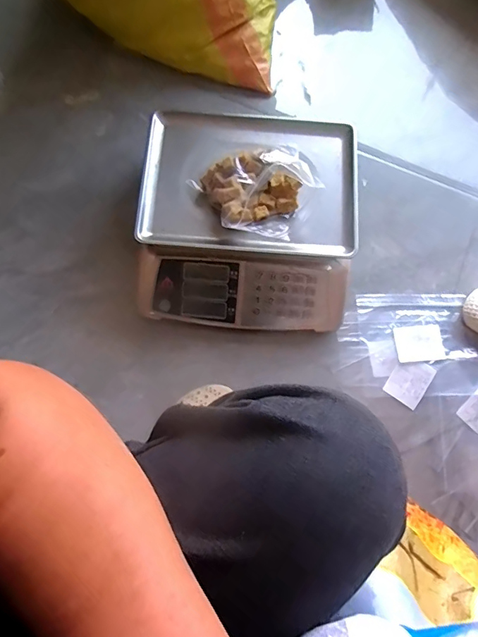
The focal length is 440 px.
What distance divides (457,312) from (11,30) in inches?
40.30

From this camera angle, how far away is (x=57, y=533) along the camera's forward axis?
0.645 feet

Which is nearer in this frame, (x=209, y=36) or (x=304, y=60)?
(x=209, y=36)

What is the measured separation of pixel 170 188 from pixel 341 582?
59.6 cm

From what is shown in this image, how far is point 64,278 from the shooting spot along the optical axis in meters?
0.743

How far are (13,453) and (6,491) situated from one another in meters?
0.017

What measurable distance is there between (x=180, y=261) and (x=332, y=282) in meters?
0.246

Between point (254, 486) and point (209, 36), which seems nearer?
point (254, 486)

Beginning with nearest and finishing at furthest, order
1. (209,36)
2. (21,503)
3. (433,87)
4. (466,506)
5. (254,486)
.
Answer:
(21,503) → (254,486) → (466,506) → (209,36) → (433,87)

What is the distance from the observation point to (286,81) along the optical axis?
0.885 metres

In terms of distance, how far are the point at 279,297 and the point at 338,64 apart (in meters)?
0.553

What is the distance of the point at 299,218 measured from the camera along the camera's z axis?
0.679 m

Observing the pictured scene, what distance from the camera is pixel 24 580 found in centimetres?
19.4

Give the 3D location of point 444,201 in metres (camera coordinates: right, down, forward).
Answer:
(0.389, -0.222, 0.827)

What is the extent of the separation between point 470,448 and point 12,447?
2.302 ft

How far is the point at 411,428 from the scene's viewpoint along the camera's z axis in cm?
71.2

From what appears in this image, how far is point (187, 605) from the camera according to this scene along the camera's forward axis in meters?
0.202

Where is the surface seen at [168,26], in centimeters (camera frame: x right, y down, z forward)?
(-12.9, -53.0, 79.1)

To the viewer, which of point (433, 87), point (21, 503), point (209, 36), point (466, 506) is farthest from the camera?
point (433, 87)

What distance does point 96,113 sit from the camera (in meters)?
0.837

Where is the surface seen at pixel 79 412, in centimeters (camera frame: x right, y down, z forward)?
(-8.7, 5.1, 23.8)

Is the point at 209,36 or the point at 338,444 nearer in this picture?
the point at 338,444

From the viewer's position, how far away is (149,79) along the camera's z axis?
0.885 meters
